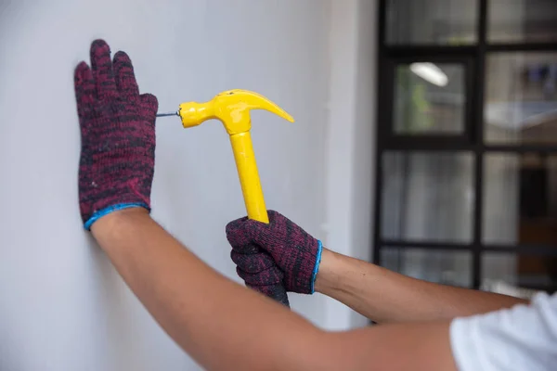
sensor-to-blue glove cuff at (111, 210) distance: 1082 mm
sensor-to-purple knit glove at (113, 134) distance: 1091 mm
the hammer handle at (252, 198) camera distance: 1259 mm
